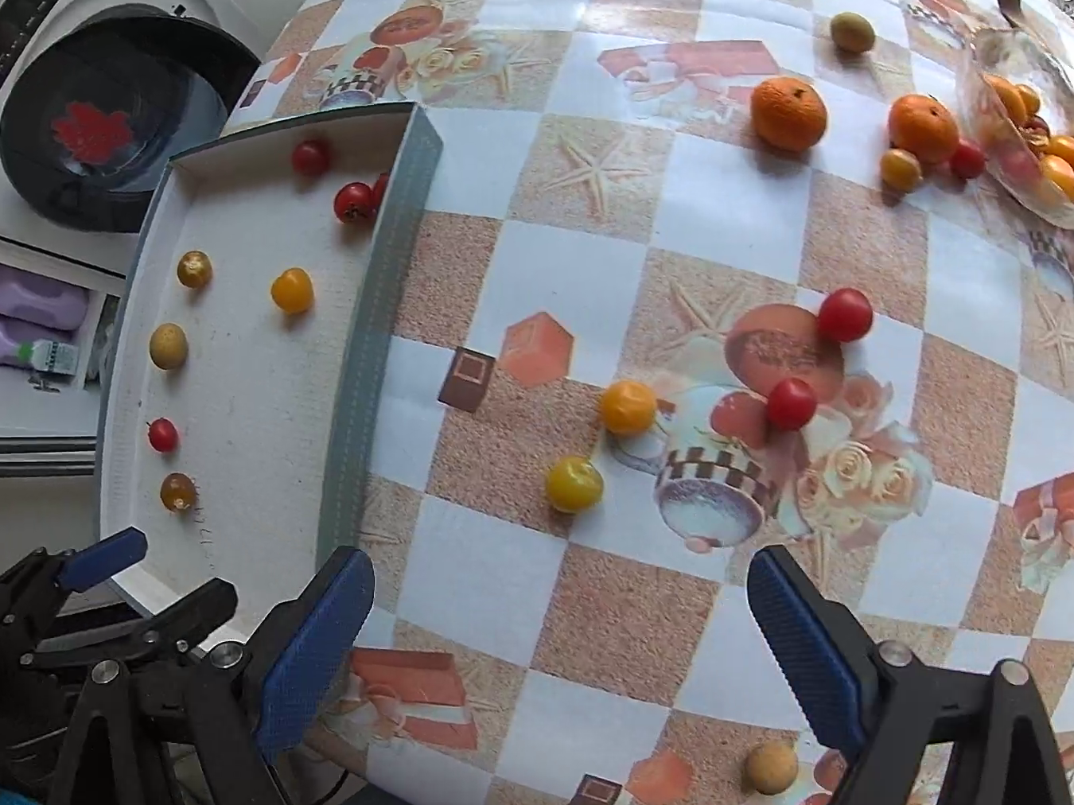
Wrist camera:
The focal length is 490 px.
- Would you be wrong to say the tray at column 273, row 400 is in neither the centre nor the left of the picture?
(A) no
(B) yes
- B
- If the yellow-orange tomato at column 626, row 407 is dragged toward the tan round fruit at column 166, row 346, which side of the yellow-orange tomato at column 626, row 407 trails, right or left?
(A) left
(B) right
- B
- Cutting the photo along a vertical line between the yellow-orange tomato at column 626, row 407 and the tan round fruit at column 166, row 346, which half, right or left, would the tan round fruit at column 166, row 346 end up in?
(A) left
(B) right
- A
